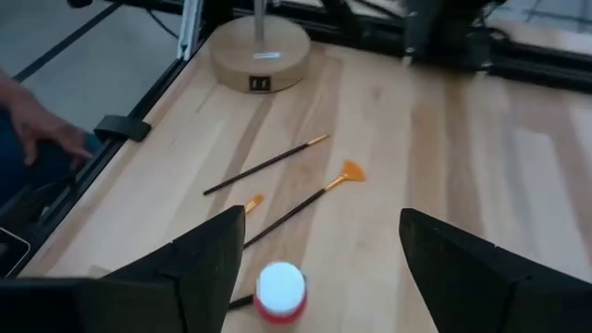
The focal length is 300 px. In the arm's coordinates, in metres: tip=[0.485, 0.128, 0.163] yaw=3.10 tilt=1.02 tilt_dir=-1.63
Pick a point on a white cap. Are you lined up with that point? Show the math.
White cap: at (280, 292)
Going straight down, the gripper lands at: (309, 282)
Error right in the picture ≈ -0.016 m
Error up in the picture ≈ -0.005 m
Picture right, in the arm's axes = (cos(yaw), sin(yaw)) = (cos(3.10), sin(3.10)) = (-0.999, 0.042)
Picture up, in the arm's axes = (-sin(yaw), cos(yaw)) = (-0.042, -0.999)
Move = error right · picture right + error up · picture up = -0.016 · (-0.999, 0.042) + (-0.005) · (-0.042, -0.999) = (0.016, 0.004) m
New position = tip + move = (0.485, 0.128) + (0.016, 0.004) = (0.501, 0.132) m
Distance to move = √(0.016² + 0.004²) = 0.016 m
Lined up (within 0.02 m)? 0.016 < 0.02, so yes
